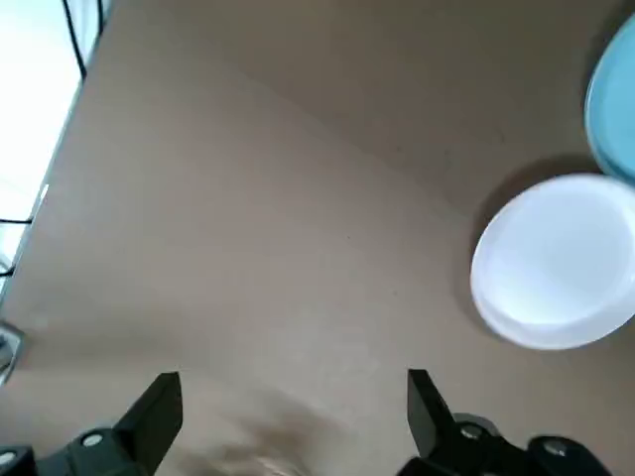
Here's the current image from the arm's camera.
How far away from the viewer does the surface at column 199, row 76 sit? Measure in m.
0.370 metres.
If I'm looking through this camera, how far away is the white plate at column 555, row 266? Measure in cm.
39.8 centimetres.
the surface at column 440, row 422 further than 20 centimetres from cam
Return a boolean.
False
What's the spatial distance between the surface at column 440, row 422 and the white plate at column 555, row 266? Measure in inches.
14.3 inches.
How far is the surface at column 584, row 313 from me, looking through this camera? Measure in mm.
412 millimetres.
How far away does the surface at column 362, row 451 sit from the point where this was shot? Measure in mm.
485 millimetres.
